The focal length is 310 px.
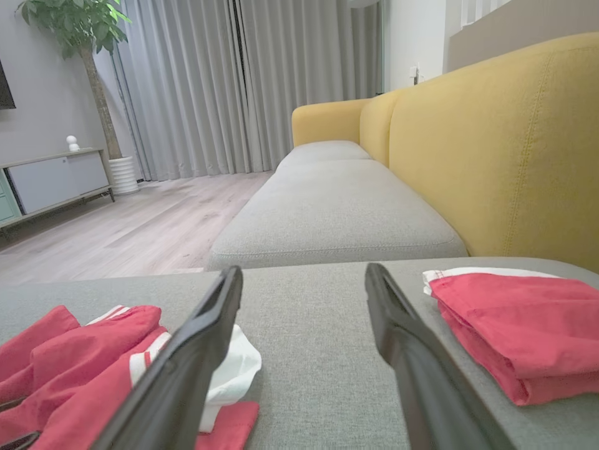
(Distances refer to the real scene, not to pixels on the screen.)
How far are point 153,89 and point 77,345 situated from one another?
405.9 cm

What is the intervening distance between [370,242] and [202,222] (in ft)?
5.288

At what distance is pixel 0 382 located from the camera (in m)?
0.199

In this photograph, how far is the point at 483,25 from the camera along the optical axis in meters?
1.189

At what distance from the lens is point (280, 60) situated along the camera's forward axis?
340.1 centimetres

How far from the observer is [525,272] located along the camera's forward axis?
0.314 metres

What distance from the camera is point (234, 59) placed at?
11.293 feet

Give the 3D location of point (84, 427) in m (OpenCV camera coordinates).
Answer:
(-0.116, 0.109, 0.153)

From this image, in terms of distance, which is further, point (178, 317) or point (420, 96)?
point (420, 96)

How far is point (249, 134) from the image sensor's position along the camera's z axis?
144.32 inches

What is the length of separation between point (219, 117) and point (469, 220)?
3.486 metres

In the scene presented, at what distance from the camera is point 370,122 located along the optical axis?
2055 mm

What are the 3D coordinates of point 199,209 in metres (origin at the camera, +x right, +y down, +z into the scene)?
(-0.742, -0.111, 2.307)

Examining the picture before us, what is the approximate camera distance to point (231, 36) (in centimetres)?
337.6

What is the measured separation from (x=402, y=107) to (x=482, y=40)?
0.365 meters

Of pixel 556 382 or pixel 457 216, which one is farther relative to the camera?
pixel 457 216

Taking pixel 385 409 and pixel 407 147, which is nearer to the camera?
pixel 385 409

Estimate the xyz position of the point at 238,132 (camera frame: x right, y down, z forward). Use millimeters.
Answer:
(-717, -1074, 3673)

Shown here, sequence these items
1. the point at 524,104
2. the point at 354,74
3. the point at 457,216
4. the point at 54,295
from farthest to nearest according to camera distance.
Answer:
the point at 354,74 → the point at 457,216 → the point at 524,104 → the point at 54,295

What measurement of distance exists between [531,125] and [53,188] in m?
2.794

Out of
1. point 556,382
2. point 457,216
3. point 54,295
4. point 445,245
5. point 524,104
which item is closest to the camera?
point 556,382

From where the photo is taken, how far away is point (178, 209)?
2.410 metres

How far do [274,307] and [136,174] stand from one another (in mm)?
4190
